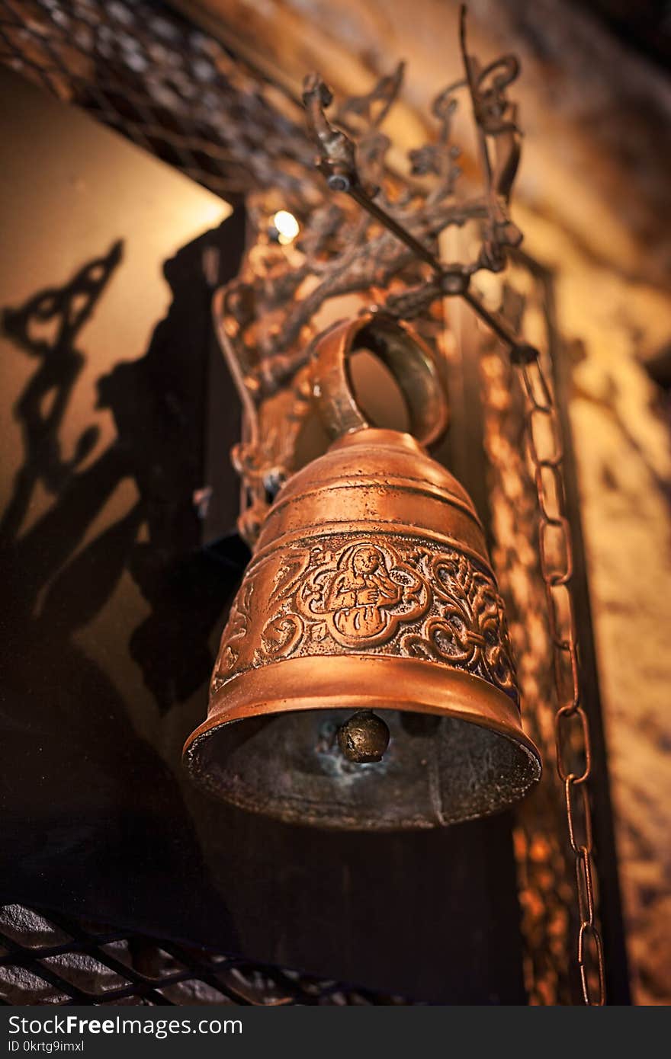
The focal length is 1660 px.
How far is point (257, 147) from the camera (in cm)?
82.6
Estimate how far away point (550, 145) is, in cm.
90.5
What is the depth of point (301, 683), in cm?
51.0
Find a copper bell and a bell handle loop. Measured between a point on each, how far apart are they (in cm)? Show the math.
Copper bell: pixel (367, 629), depth ≈ 51.9 cm
Bell handle loop: pixel (398, 361), depth ≈ 64.0 cm
Difference in the image plane ≈ 9.7 cm
Depth difference = 64.0 − 51.9 = 12.1 cm
Total distance = √(difference in the image plane² + depth difference²) = √(9.7² + 12.1²) = 15.5 cm
